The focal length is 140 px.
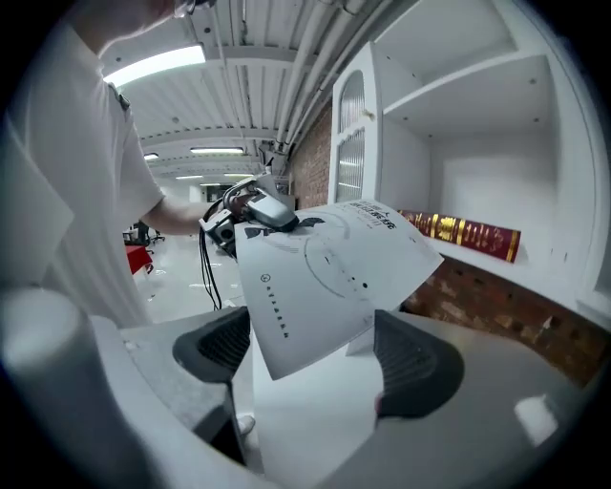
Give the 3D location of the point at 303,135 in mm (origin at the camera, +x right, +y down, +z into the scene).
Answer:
(-100, -1971, 2316)

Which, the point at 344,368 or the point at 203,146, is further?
the point at 203,146

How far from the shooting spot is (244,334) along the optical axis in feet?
0.263

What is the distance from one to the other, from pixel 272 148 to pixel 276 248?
402.8cm

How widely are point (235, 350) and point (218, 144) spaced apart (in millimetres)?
4422

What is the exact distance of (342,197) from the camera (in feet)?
1.713

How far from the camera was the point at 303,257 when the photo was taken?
0.119 meters

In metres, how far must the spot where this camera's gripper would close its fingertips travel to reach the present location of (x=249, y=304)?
0.039

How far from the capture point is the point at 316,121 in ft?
5.407

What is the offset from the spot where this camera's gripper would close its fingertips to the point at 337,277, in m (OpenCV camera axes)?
(0.029, -0.026, 0.002)

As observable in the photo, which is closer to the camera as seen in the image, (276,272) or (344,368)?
(276,272)

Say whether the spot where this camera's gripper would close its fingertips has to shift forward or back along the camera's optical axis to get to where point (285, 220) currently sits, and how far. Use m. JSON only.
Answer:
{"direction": "forward", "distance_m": 0.041}

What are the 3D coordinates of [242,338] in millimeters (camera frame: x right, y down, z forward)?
(-39, 57, 72)

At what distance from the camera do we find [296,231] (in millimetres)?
151

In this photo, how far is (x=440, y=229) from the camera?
0.750 feet

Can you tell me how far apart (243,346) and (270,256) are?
6.9 centimetres

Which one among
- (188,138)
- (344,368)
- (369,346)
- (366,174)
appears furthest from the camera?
(188,138)

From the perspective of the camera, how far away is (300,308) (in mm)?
89

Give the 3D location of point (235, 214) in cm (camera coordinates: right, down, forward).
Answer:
(-11.2, -4.2, 20.5)

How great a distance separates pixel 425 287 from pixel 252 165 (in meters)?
4.908

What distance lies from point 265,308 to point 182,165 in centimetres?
568.5

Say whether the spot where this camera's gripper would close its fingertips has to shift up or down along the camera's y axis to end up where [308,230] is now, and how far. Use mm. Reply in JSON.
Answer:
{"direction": "up", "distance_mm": 65}

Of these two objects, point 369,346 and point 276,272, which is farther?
point 369,346

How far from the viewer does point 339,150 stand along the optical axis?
515mm

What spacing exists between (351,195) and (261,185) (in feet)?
1.091

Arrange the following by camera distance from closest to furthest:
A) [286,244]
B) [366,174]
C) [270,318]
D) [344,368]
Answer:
[270,318]
[286,244]
[366,174]
[344,368]

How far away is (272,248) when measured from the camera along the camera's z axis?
126 millimetres
